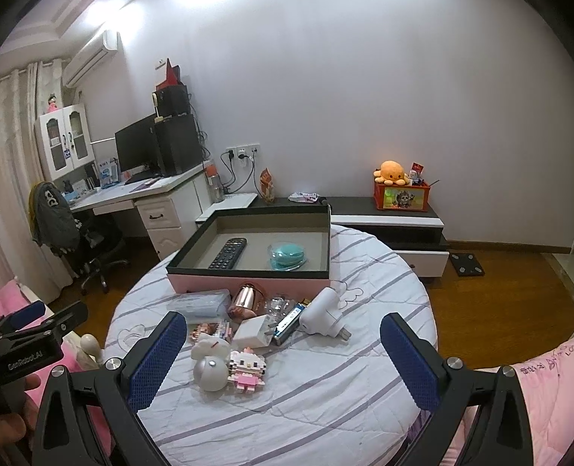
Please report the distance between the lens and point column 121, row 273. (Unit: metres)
about 1.693m
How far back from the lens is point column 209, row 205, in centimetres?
about 155.1cm
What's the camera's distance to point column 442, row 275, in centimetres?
about 127.6cm
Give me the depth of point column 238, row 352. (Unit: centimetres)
about 25.5cm
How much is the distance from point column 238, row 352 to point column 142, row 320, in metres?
about 0.208m
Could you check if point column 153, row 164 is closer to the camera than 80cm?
no
